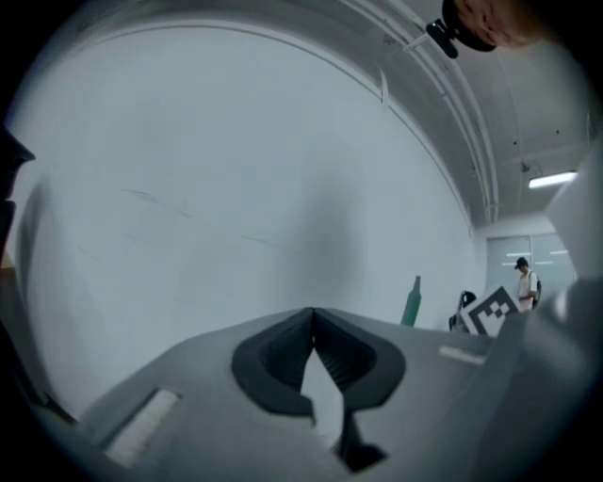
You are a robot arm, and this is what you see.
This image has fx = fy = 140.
Where along the depth axis is the spot at (389, 232), counting from the camera? A rough figure will do. 0.50 meters
Give me the depth of the spot at (331, 215). A rough figure will do. 0.39 meters
Distance of the spot at (336, 264) from the lens? A rough figure will do. 0.39 meters
Work out how far the spot at (290, 168) is from the camera's viewpoint. A rough figure will do. 0.34 meters
